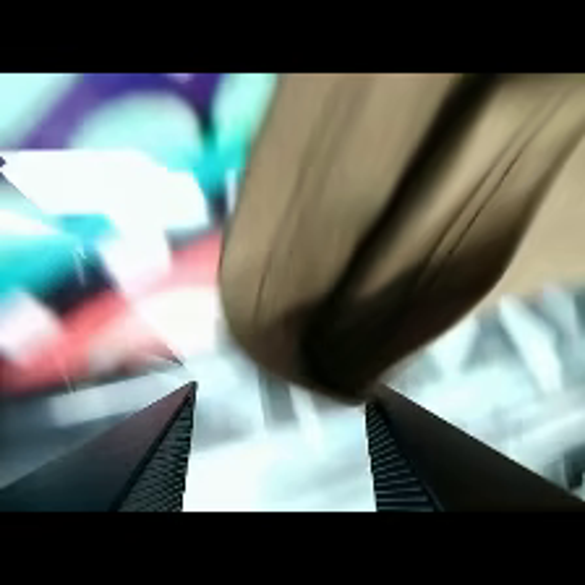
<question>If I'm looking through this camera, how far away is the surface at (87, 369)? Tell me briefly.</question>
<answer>Looking through the camera, the surface at (87, 369) is about 15 cm away.</answer>
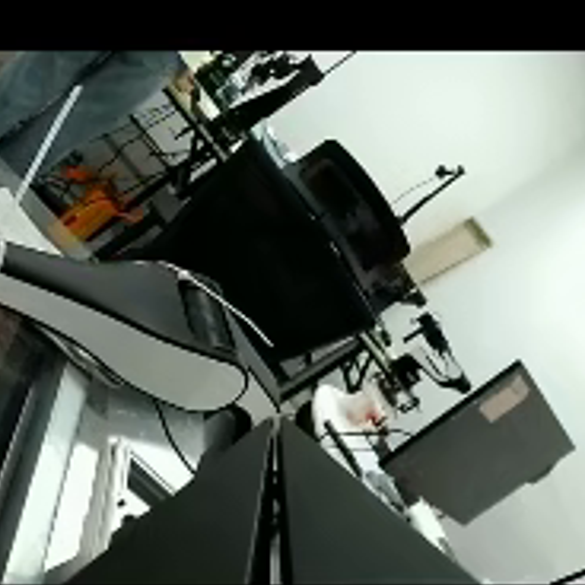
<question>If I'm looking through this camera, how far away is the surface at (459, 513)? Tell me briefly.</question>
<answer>Looking through the camera, the surface at (459, 513) is about 215 cm away.</answer>
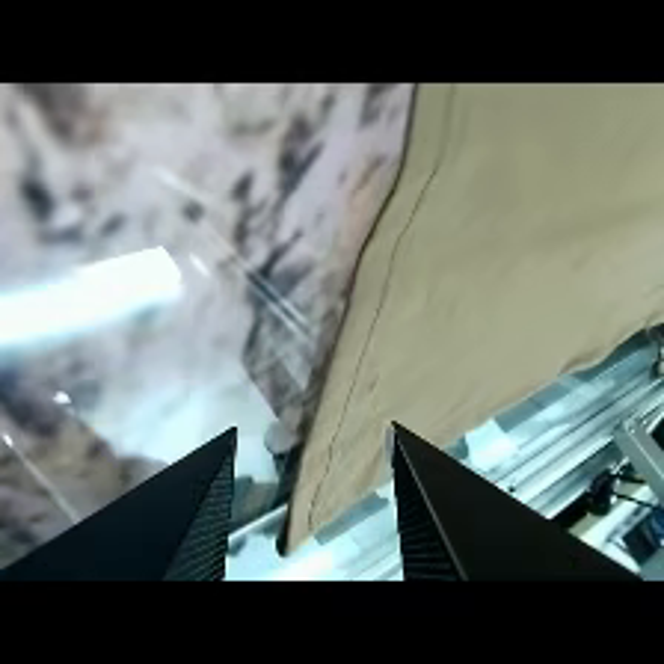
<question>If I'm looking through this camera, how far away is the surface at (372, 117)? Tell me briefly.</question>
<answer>Looking through the camera, the surface at (372, 117) is about 16 cm away.</answer>
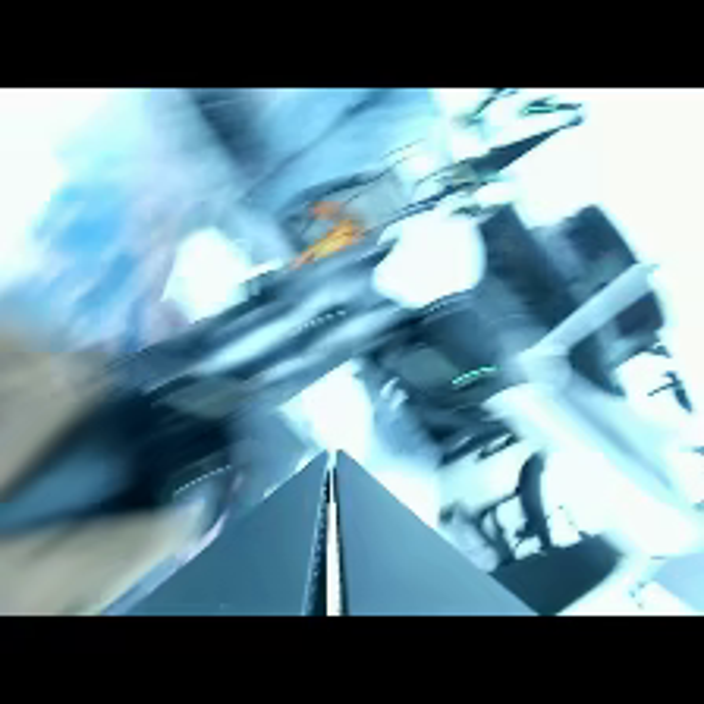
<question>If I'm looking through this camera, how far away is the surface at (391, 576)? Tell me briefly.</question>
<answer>Looking through the camera, the surface at (391, 576) is about 13 cm away.</answer>
